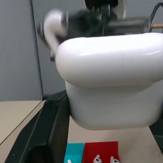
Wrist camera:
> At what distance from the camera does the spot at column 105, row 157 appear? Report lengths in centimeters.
32.8 centimeters
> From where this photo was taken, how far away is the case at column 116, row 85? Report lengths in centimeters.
7.7 centimeters
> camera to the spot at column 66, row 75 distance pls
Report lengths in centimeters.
7.7 centimeters
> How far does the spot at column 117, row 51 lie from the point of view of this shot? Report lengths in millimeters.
70 millimeters
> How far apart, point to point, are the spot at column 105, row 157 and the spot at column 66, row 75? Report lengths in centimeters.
29.6 centimeters
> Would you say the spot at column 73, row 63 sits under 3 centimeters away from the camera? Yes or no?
no
